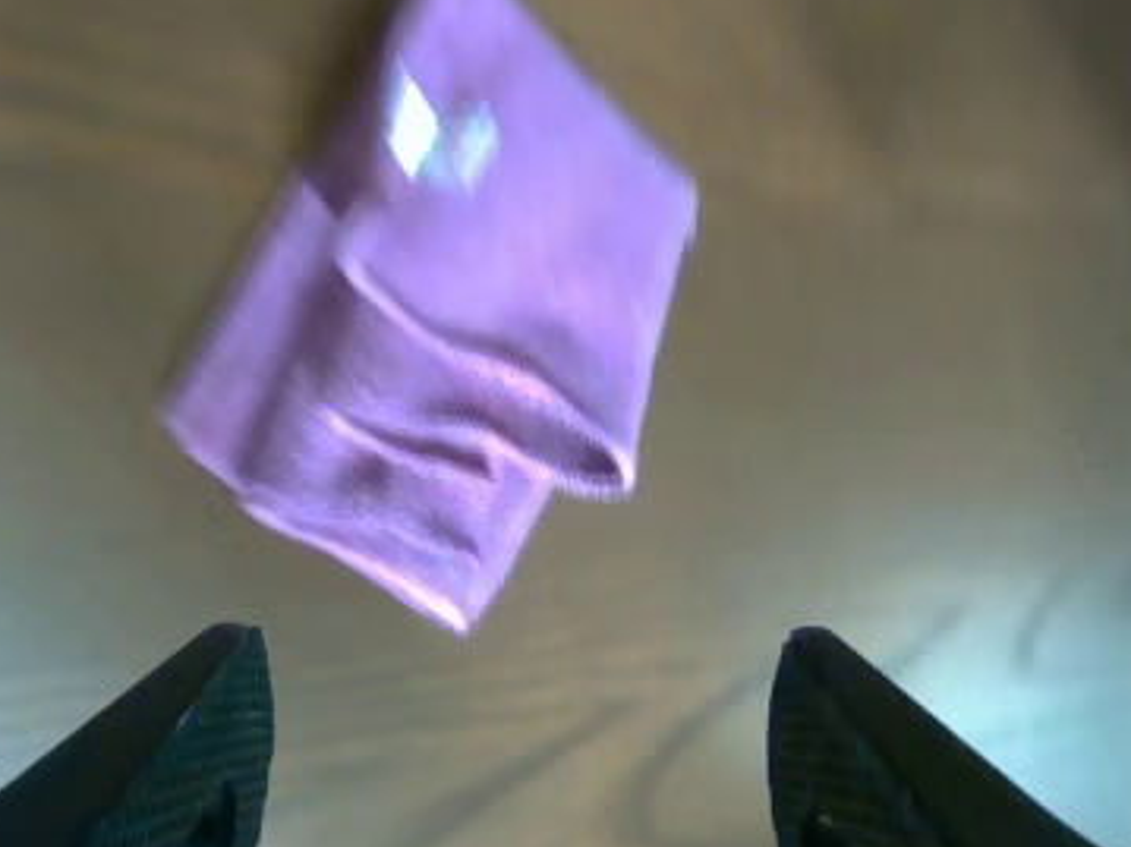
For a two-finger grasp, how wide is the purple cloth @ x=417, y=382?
Probably around 5.0 inches.
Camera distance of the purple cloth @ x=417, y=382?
Its depth is about 11.1 inches.
